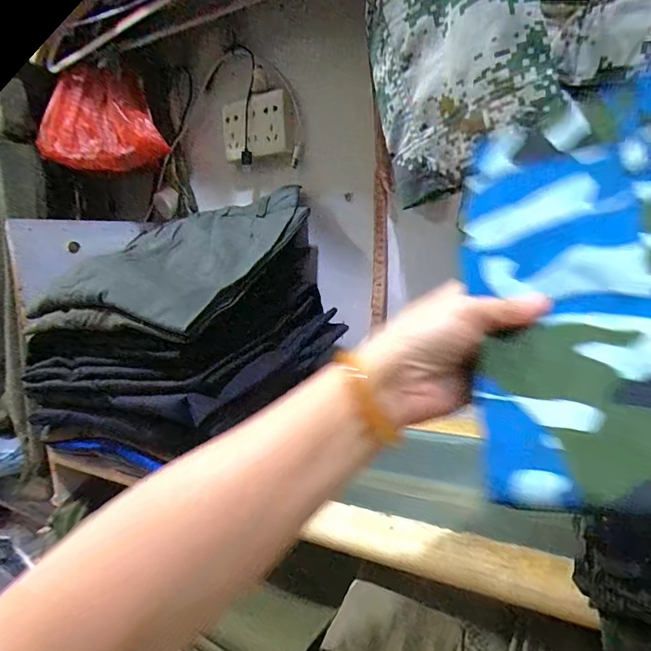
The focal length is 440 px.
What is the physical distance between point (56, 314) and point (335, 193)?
15.28 inches

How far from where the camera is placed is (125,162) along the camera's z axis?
71.3 cm

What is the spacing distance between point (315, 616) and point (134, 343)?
1.059 ft

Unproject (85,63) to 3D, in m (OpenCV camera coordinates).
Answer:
(-0.379, -0.414, 0.699)

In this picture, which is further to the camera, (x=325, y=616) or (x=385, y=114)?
(x=385, y=114)

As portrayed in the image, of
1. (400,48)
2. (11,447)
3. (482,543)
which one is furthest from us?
(11,447)

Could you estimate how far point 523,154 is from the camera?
12.50 inches

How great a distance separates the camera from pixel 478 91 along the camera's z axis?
0.398 metres

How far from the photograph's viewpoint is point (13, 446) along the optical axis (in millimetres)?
847

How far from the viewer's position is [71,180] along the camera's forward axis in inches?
33.82

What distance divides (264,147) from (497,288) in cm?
48.9

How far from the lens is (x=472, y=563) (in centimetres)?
34.4

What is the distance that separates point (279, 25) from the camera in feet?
2.010

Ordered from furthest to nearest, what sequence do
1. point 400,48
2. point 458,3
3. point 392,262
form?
point 392,262 > point 400,48 > point 458,3

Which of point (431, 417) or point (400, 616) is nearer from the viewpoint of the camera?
point (431, 417)

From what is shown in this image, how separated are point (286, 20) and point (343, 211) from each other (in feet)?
0.885

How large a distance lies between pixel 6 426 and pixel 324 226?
729 millimetres

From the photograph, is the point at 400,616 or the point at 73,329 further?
the point at 73,329

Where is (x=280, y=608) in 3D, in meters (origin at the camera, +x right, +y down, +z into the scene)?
(-0.042, 0.264, 0.414)

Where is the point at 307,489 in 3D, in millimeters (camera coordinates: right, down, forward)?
(-9, 88, 236)

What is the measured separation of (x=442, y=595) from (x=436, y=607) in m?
0.013

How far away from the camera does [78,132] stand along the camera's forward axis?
70.6 centimetres

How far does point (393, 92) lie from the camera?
0.464 m
